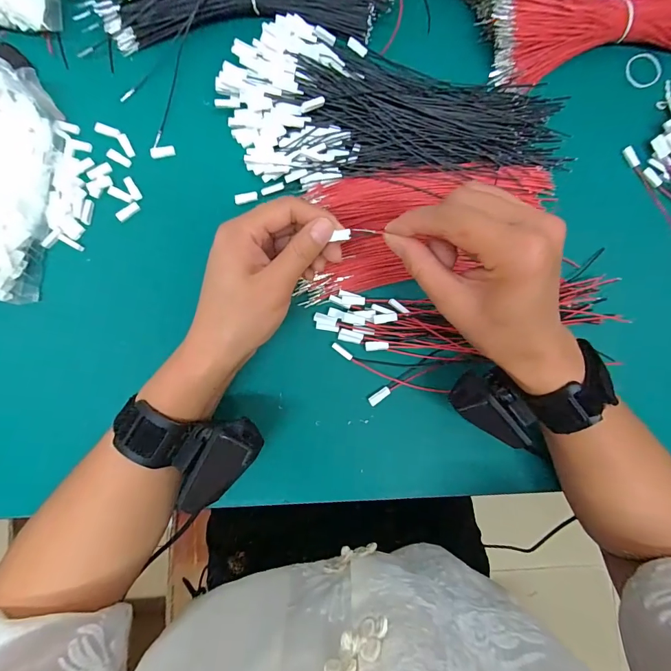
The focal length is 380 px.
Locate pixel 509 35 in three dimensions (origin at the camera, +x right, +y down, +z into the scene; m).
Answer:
(0.152, -0.263, 0.334)

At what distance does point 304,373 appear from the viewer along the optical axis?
1.064 feet

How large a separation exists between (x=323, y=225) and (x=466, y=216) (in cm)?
9.1

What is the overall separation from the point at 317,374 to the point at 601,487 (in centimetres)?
22.7

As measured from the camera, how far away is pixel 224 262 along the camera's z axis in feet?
0.782

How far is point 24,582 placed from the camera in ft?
0.782

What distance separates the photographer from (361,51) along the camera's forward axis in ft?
1.155

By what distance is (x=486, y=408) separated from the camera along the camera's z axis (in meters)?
0.269

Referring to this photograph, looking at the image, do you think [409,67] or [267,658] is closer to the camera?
[267,658]

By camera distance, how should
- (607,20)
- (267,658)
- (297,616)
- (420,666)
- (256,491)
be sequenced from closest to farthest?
1. (420,666)
2. (267,658)
3. (297,616)
4. (256,491)
5. (607,20)

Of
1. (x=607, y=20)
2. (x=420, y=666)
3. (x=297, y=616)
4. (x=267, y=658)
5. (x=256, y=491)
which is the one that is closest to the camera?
(x=420, y=666)

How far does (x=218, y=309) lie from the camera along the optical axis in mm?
235

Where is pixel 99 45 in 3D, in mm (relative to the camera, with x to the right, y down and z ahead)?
(-205, -252, 337)

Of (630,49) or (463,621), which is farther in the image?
(630,49)

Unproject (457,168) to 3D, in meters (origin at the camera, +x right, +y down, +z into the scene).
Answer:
(0.108, -0.148, 0.339)

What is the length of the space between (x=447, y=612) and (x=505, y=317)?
18.7 cm

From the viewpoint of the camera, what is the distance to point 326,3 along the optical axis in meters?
0.332

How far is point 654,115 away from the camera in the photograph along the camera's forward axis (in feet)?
1.218

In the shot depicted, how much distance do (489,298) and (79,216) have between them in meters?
0.327

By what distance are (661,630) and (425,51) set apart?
469 millimetres

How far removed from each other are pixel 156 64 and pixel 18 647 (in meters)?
0.429

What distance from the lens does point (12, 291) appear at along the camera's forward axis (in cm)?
30.2

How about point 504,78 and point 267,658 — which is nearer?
point 267,658
